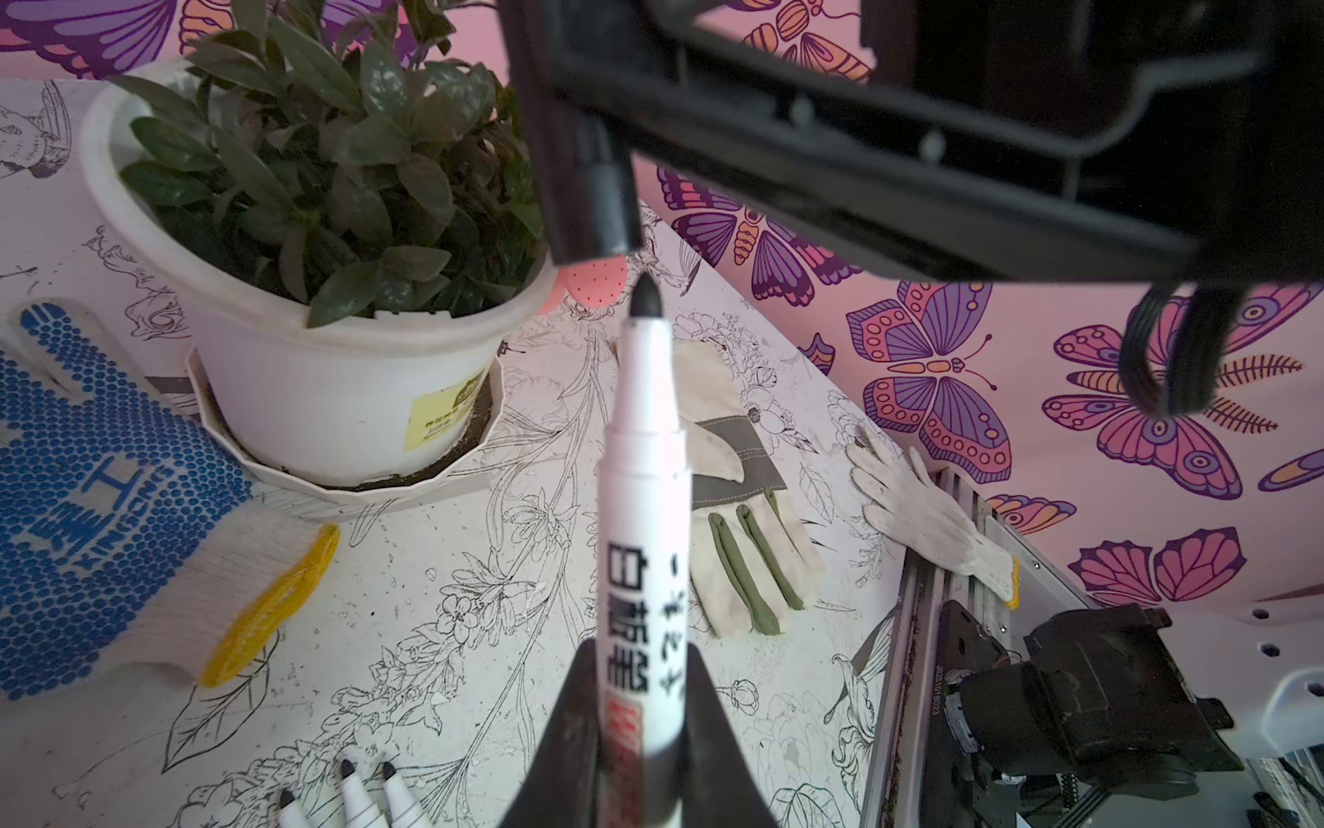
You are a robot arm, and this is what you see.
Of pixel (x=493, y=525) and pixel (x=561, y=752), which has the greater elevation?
The one that's higher is pixel (x=561, y=752).
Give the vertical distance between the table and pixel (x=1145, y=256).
Pixel (x=1145, y=256) is 27.6 cm above the table.
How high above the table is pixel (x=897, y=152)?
Pixel (x=897, y=152) is 26.9 cm above the table.
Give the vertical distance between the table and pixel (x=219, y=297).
Pixel (x=219, y=297) is 14.1 cm above the table.
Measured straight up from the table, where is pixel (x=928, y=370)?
Relative to the table, the height of pixel (x=928, y=370) is 7.2 cm.
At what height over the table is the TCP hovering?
To bring its tips level with the table, the hand must descend 18.3 cm.
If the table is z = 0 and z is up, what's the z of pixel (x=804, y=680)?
Pixel (x=804, y=680) is 0.0 cm above the table.
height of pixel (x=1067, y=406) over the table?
Relative to the table, the height of pixel (x=1067, y=406) is 14.0 cm.
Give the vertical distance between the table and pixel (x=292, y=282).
Measured up from the table, pixel (x=292, y=282) is at 14.7 cm.
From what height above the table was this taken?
The camera is 27.7 cm above the table.
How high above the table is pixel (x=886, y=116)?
Pixel (x=886, y=116) is 27.1 cm above the table.
